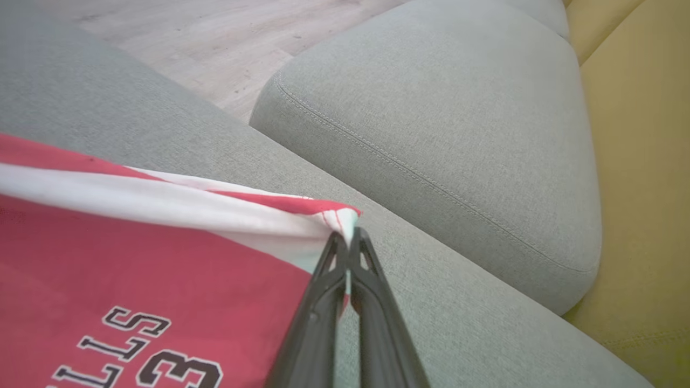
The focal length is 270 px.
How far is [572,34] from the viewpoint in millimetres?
1120

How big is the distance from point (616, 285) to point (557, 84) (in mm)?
471

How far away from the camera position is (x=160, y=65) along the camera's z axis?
31.84 inches

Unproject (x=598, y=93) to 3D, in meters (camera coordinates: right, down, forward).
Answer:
(0.692, -0.336, 0.696)

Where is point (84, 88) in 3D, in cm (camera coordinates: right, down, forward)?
(-23.1, -11.2, 22.3)

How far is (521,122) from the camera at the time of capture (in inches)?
16.56

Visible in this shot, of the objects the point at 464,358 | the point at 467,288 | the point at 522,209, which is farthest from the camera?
the point at 522,209

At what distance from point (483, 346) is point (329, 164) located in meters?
0.270

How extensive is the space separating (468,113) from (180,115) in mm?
369

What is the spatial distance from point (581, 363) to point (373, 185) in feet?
0.894

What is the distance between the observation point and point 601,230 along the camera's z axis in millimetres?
381

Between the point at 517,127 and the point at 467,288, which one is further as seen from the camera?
the point at 517,127

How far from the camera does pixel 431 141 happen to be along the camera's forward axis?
0.352 m

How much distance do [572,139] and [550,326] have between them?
15.62 inches

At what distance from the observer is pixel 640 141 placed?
45.0 cm

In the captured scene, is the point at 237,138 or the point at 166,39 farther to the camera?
the point at 166,39

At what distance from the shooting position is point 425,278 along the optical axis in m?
0.220

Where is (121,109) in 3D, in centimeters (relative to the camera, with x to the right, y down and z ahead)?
(-19.6, -9.3, 22.5)

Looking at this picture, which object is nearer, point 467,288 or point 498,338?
point 498,338

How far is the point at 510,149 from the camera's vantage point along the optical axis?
0.376 m

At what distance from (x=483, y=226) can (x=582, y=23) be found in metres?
1.446

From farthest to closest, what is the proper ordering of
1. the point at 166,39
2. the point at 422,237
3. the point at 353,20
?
the point at 353,20, the point at 166,39, the point at 422,237

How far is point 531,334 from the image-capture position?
0.219 meters
